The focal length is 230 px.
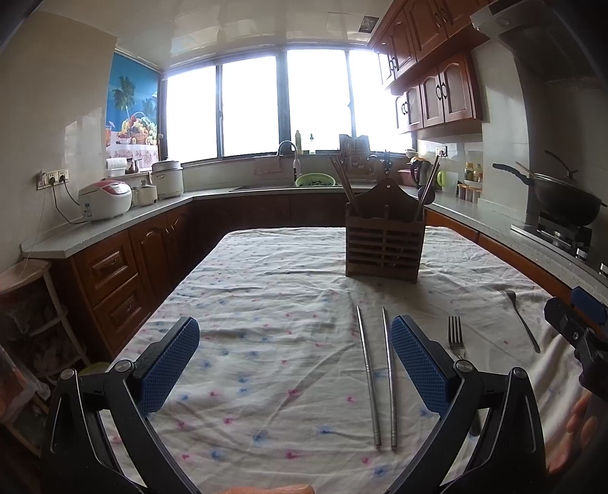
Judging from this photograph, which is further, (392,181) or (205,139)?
(205,139)

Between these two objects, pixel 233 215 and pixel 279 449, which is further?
pixel 233 215

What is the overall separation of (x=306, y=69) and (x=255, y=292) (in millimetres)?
2366

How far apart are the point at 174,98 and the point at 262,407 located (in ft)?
9.223

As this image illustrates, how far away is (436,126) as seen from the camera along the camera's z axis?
119.5 centimetres

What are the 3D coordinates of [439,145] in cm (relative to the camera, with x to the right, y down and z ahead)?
(123.8, -87.5, 154.8)

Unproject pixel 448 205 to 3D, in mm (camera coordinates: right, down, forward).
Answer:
(717, -202, 891)

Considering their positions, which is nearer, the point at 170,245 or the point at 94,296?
the point at 94,296

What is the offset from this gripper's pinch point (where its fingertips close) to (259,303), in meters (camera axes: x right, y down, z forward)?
(-0.051, 0.050, 0.229)

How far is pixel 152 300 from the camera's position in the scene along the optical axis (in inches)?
43.24

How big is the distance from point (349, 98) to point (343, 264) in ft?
6.932

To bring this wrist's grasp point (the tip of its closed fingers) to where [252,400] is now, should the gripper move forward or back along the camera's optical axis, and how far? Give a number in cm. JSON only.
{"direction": "forward", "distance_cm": 6.1}

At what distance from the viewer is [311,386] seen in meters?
0.208

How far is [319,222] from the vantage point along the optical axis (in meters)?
1.582

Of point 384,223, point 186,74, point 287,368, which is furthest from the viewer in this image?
point 186,74

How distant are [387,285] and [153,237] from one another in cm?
119.0

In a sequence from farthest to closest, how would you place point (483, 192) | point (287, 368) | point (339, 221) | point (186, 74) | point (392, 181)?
1. point (186, 74)
2. point (339, 221)
3. point (483, 192)
4. point (392, 181)
5. point (287, 368)

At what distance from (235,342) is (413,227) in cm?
33.2

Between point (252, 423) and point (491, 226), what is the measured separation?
82.2cm

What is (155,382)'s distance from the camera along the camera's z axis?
6.1cm

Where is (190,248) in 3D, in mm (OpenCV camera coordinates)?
(-727, -6, 1567)

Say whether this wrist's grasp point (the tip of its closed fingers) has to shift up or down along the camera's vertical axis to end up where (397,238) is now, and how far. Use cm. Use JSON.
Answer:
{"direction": "up", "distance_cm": 5.3}

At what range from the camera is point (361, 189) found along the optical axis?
4.853ft

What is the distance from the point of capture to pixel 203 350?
0.260 meters

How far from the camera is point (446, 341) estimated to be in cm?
24.0

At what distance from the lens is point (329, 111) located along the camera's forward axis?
197.6cm

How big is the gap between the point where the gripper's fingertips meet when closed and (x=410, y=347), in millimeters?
69
